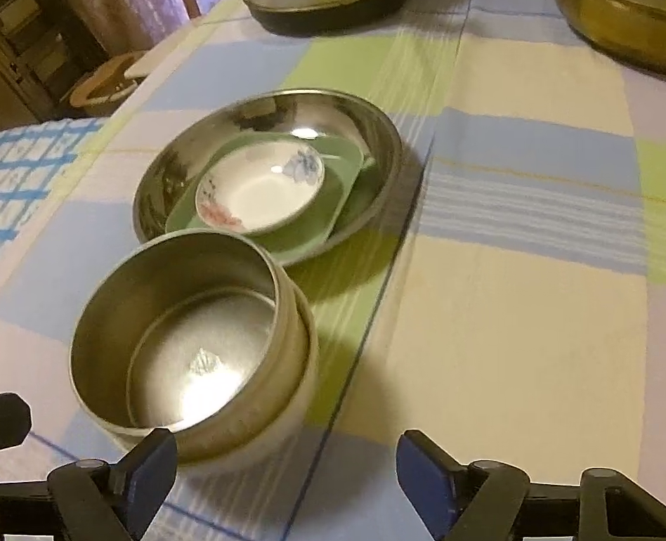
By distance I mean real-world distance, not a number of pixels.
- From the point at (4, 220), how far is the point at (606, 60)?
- Measured point to point, the point at (4, 220) and the point at (606, 60) are 46.8 in apart.
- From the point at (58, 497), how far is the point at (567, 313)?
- Measured point to point, the point at (58, 497) and the point at (567, 313) are 11.4 in apart.
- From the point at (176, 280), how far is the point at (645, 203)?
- Measured point to point, the point at (176, 280) and the point at (645, 203) are 12.7 in apart.
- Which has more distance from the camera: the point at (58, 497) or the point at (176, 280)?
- Seen from the camera, of the point at (176, 280) and the point at (58, 497) the further one is the point at (176, 280).
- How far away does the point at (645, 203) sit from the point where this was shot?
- Looking through the camera, the point at (645, 203) is about 13.0 in away.
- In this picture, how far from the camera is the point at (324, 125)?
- From the viewpoint of this photo, the point at (324, 125) is 17.1 in away.
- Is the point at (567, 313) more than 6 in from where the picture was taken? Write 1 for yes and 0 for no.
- 1
